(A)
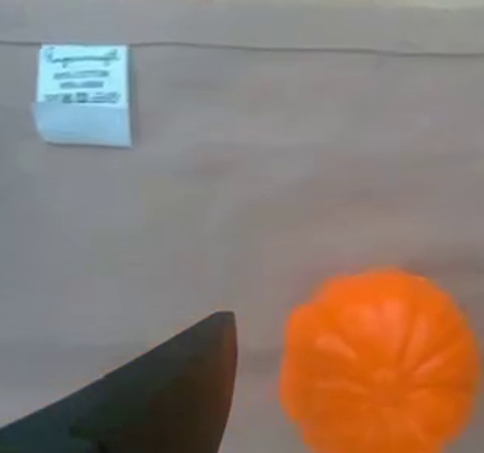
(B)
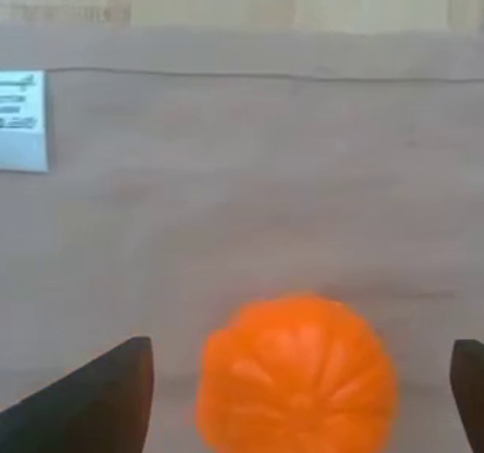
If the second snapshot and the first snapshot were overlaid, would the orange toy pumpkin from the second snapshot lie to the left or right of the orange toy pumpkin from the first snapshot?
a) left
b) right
a
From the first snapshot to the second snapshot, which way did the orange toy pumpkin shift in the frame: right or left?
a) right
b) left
b
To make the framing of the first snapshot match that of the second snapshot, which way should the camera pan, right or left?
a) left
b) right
b
